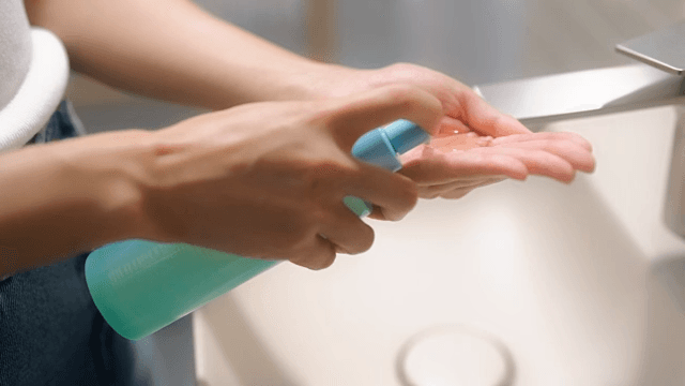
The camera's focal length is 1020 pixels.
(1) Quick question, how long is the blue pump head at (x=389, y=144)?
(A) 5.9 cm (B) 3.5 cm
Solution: (B)
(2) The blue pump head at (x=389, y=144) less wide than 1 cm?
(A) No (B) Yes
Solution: (A)
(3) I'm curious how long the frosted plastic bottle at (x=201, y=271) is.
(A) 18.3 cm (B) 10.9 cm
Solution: (A)
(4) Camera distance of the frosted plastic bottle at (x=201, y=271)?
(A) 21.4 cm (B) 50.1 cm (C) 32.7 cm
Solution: (B)
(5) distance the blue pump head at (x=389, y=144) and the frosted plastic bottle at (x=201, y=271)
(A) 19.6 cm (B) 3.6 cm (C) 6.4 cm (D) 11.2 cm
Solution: (D)
